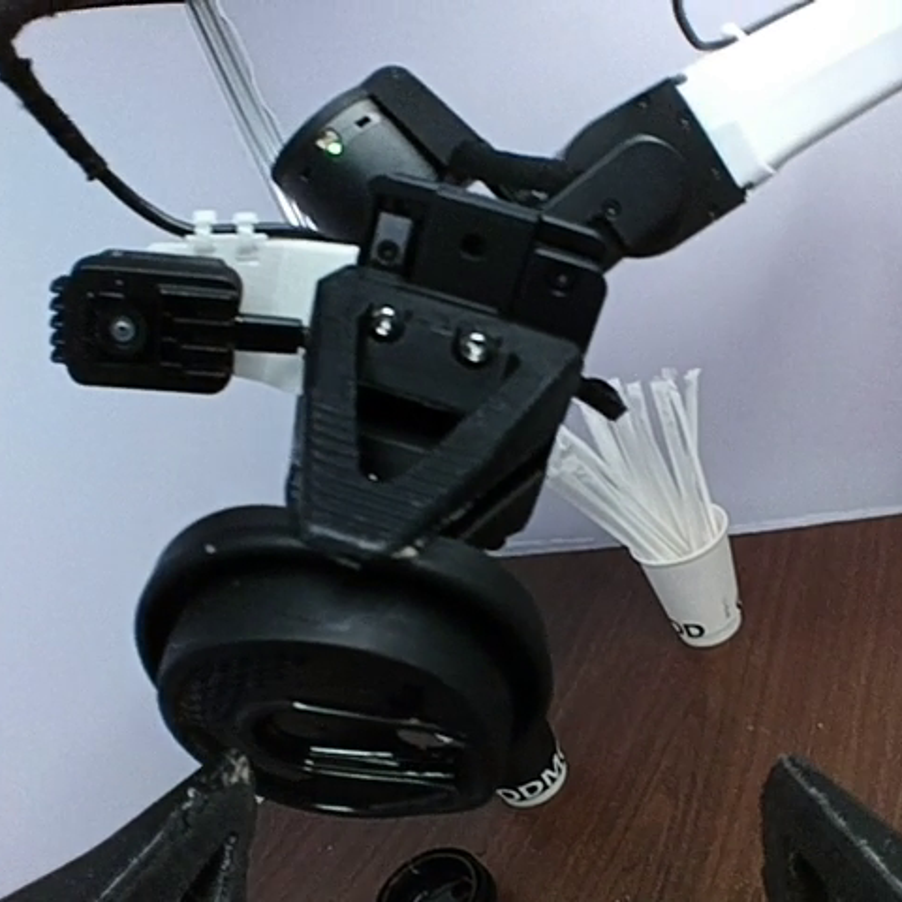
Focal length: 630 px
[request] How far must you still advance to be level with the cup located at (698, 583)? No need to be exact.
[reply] 0.36 m
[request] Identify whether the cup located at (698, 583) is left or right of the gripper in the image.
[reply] right
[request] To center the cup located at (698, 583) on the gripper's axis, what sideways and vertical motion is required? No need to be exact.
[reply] right 0.16 m; down 0.21 m
